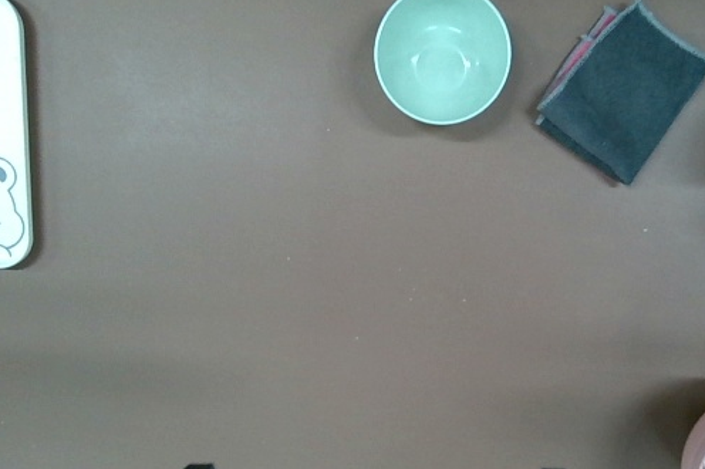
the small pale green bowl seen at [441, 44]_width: 121 millimetres
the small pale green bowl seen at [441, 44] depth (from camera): 520 millimetres
